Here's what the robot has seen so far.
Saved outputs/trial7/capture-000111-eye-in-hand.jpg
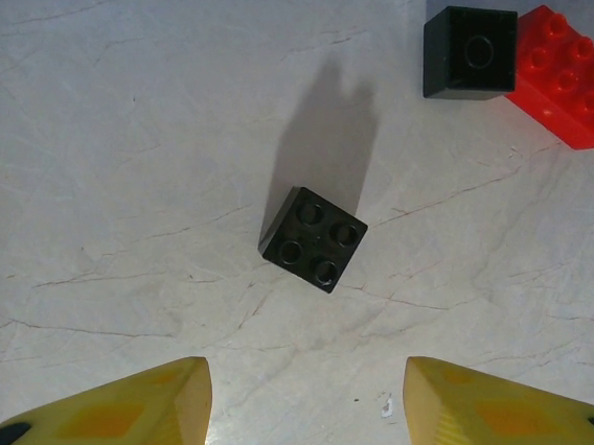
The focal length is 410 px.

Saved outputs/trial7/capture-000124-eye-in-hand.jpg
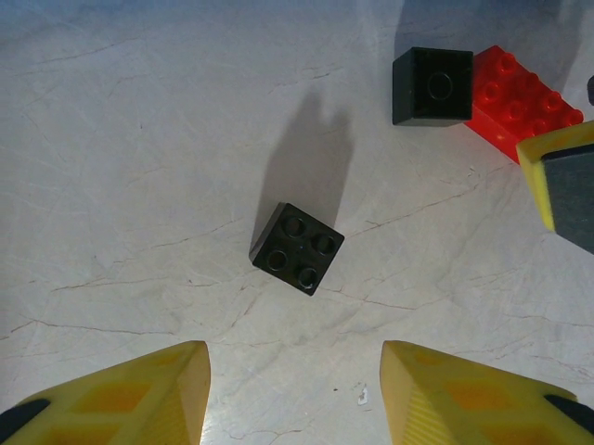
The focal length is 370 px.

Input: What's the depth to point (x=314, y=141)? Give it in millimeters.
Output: 179mm
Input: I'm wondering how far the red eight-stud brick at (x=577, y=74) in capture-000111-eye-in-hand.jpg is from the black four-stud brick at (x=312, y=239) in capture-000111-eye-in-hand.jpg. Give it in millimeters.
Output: 134mm
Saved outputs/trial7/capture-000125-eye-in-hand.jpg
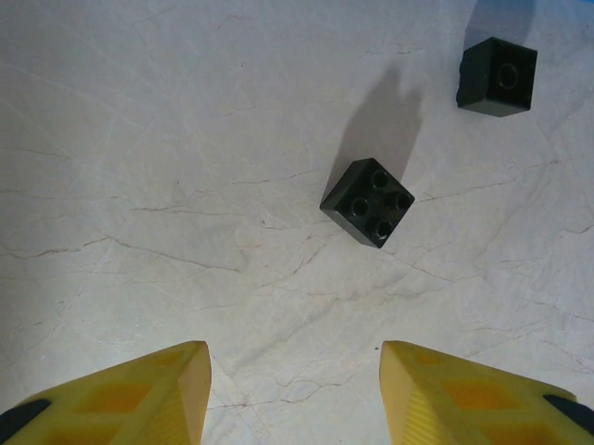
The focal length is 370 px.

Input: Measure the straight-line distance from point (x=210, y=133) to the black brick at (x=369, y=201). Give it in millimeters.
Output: 79mm
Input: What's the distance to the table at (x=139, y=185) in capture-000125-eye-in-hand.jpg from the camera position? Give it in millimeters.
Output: 159mm
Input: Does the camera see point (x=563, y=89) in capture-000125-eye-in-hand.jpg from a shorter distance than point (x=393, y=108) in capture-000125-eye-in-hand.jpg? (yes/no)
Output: no
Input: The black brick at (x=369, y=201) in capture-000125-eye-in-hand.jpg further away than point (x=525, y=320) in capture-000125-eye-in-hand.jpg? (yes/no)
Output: no
